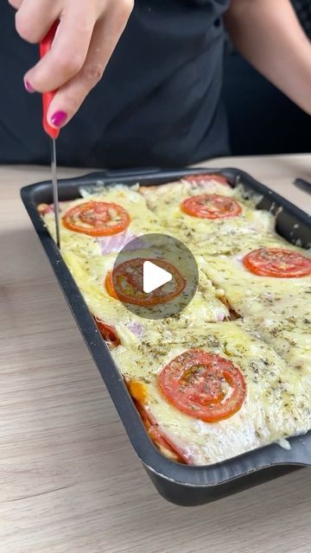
Am I right that the sliced tomato located at x=203, y=385 is wider than 130 millimeters?
No.

Please estimate the real-world length of the red knife handle, taking its longest visible dimension.
About 92 millimeters, I think.

